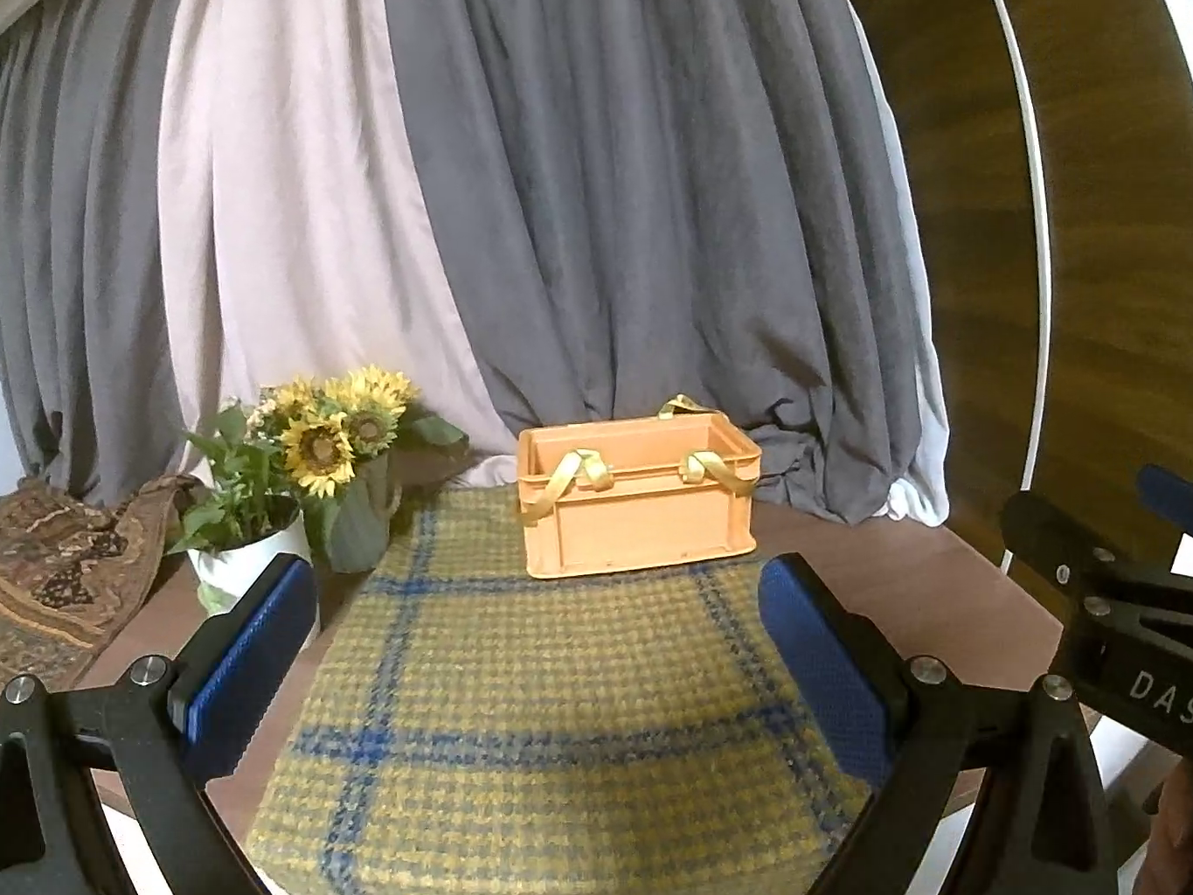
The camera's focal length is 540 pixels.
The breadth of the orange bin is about twenty-eight centimetres.
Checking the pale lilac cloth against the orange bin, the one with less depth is the orange bin.
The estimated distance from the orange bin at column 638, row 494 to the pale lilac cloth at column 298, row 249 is fifty-nine centimetres.
